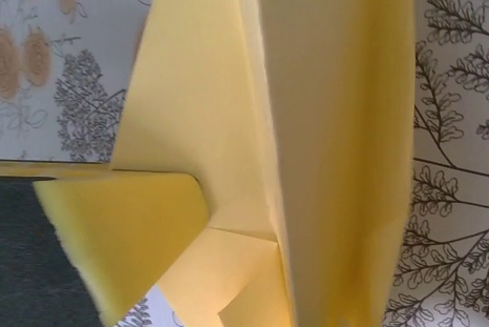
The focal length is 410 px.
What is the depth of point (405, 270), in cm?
11.5
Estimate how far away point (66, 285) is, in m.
0.09
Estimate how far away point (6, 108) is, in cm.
24.2
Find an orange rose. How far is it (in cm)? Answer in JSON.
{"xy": [2, 53], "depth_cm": 23.5}
